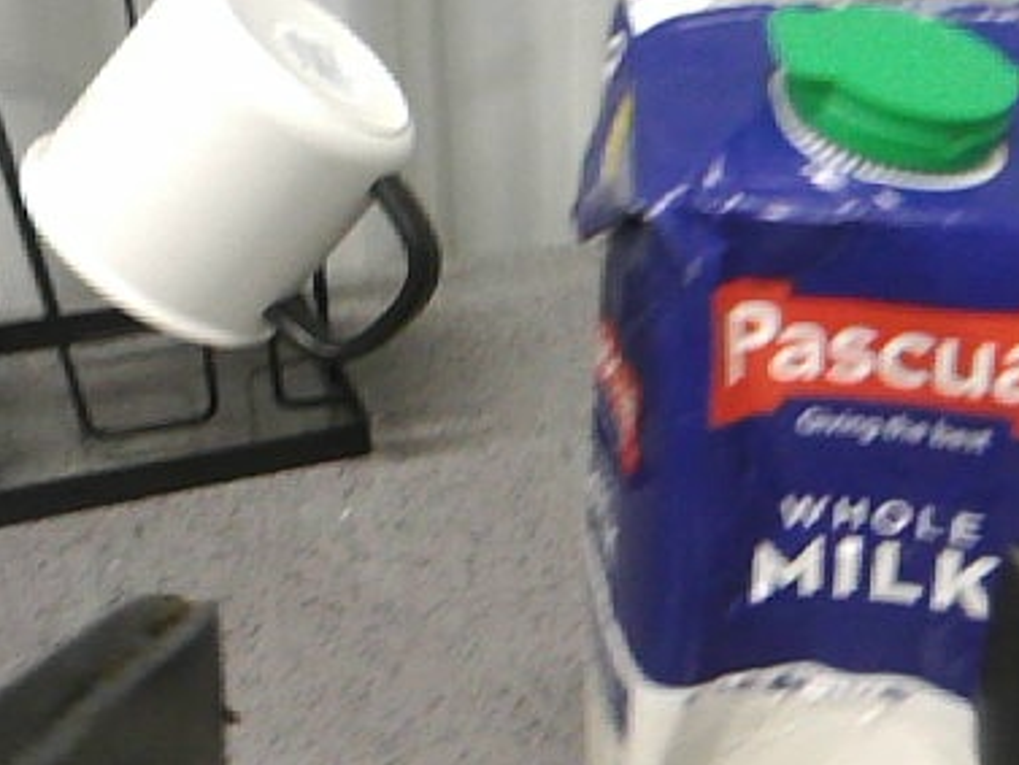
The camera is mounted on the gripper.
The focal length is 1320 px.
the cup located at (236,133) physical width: 4.5 inches
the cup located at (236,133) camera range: 14.7 inches
